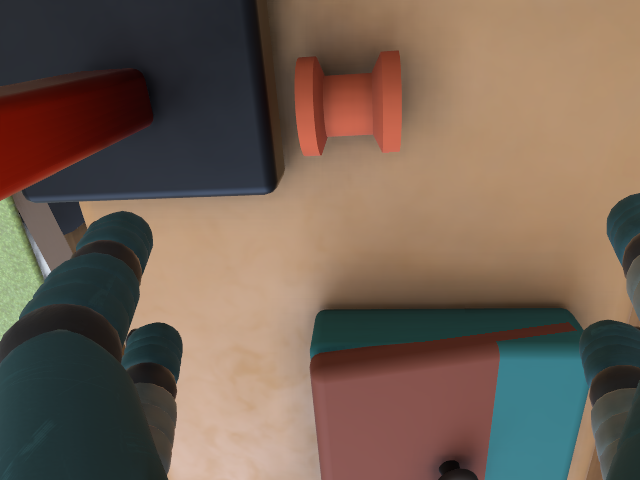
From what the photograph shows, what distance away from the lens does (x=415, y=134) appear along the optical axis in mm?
276

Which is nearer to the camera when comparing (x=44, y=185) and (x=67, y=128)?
(x=67, y=128)

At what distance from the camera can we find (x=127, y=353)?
0.420ft

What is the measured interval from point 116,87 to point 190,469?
369 mm

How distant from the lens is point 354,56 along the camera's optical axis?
26.0 centimetres

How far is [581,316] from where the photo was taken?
32.1 centimetres

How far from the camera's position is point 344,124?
0.779ft

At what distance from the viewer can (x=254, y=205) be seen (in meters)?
0.306

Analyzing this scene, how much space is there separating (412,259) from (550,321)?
9.8 cm

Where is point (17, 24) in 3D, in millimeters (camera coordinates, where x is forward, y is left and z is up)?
(231, 154, 110)

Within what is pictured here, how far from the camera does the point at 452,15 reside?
0.246 m

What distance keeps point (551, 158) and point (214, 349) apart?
0.914 ft

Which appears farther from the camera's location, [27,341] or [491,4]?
[491,4]

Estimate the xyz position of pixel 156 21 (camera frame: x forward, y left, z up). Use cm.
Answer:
(22.4, 8.1, 10.8)

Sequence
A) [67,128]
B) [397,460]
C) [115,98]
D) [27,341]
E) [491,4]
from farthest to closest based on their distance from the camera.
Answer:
[397,460], [491,4], [115,98], [67,128], [27,341]

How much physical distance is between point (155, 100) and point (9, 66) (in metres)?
0.079

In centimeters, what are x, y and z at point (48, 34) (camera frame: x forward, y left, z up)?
(23.2, 13.9, 10.5)

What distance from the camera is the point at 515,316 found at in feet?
1.010

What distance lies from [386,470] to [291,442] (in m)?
0.117

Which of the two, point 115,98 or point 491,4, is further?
point 491,4

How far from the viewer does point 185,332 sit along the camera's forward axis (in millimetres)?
360

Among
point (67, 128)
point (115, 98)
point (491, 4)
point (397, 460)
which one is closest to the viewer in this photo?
point (67, 128)

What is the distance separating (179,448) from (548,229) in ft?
1.201
